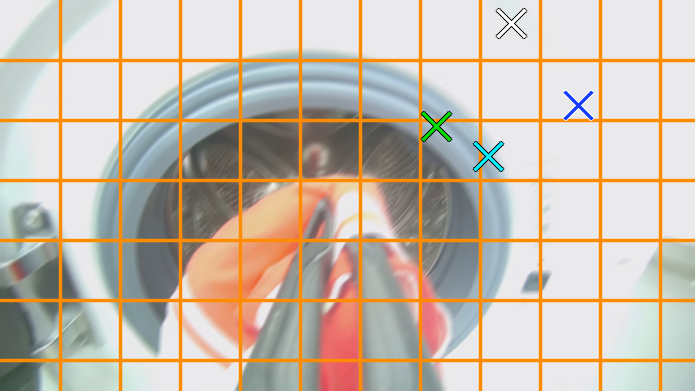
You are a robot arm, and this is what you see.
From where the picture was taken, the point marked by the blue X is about 180 mm away.
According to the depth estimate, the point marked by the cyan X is 203 mm from the camera.
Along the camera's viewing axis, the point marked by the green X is 189 mm out.
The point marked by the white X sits 160 mm from the camera.
